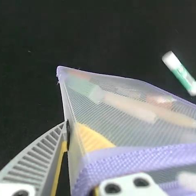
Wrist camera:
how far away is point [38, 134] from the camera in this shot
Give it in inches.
approx. 11.6 in

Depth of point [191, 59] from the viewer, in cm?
approx. 40.0 cm

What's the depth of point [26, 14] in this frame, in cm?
approx. 32.0 cm

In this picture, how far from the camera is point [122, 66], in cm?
approx. 35.4 cm

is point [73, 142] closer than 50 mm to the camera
no

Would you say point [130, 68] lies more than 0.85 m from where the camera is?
no

